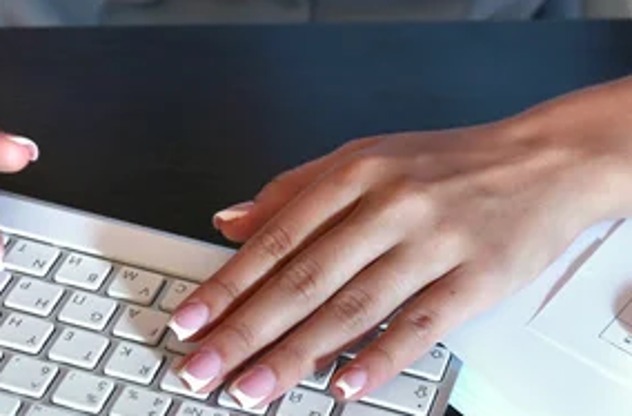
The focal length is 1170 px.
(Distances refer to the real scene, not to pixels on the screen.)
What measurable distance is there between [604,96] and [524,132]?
0.16 feet

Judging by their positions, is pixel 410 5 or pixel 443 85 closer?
pixel 443 85

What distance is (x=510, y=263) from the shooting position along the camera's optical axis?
51 cm

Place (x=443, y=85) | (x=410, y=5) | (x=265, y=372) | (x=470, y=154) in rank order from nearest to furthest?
(x=265, y=372) < (x=470, y=154) < (x=443, y=85) < (x=410, y=5)

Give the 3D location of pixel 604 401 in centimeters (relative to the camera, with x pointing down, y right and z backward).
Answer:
(8, 12, -47)

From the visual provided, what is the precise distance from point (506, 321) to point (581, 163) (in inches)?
3.6

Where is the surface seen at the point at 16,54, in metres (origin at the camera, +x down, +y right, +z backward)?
(-0.09, -0.17, -0.67)

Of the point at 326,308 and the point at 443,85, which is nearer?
the point at 326,308

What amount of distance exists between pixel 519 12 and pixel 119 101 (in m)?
0.37

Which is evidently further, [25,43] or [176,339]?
[25,43]

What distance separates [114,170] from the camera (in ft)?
1.94

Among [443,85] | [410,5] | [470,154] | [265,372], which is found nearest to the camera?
[265,372]

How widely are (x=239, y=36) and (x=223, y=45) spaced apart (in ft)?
0.04

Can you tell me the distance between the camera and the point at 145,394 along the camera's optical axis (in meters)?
0.45

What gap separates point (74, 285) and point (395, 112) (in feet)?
0.69

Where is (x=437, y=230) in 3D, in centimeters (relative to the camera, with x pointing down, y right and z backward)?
(1, 5, -51)

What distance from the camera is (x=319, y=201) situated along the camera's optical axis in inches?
20.4

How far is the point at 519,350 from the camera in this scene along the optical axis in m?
0.49

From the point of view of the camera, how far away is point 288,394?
459 millimetres

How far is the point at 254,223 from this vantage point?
1.75 ft

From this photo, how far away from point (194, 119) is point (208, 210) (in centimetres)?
8

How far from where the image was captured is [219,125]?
24.4 inches

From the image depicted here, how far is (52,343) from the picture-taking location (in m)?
0.47
